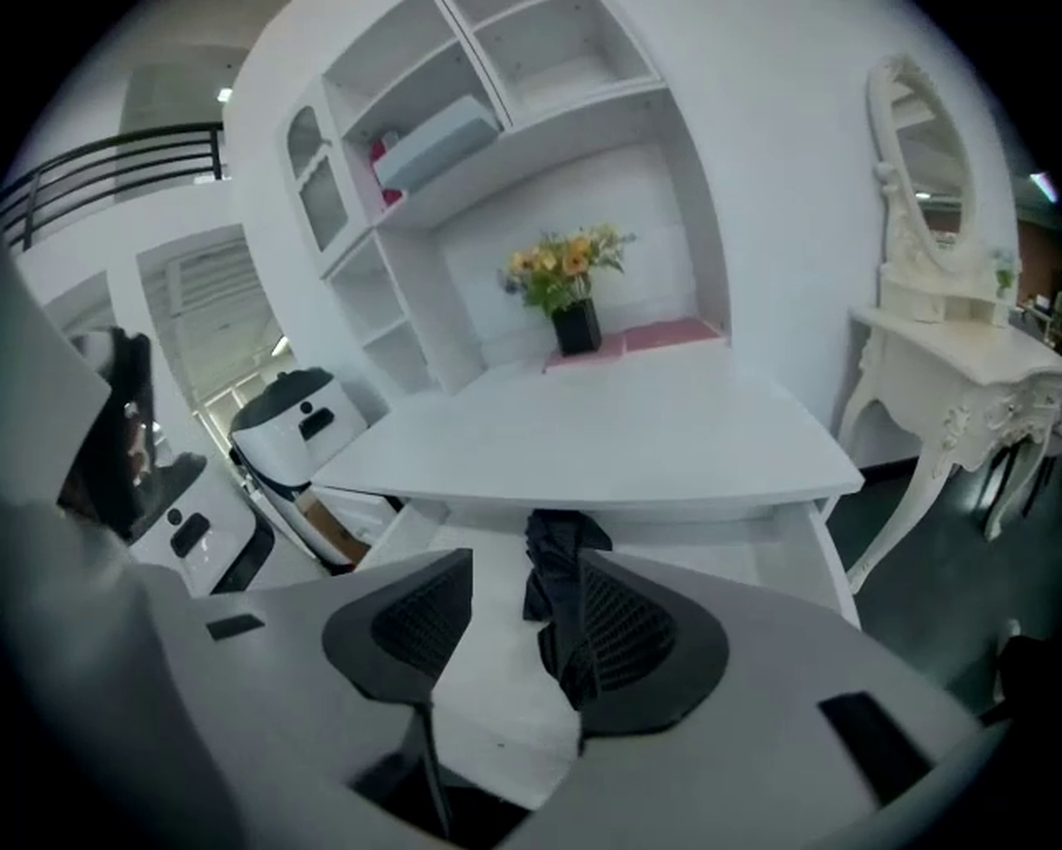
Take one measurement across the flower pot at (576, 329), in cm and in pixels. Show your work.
Actual size ≈ 9.5 cm
Opposite edges: (555, 334), (595, 323)
Size in the image = √((595 - 555)² + (334 - 323)²) = 41 px
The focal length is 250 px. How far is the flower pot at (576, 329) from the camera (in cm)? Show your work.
Distance from the camera = focal length × actual size / size in the image = 250 × 9.5 / 41 = 57.9 cm
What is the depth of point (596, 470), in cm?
26.8
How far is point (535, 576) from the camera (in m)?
0.283
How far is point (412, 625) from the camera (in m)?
0.068
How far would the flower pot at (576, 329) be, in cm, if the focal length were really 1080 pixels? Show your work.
Distance from the camera = focal length × actual size / size in the image = 1080 × 9.5 / 41 = 250.2 cm
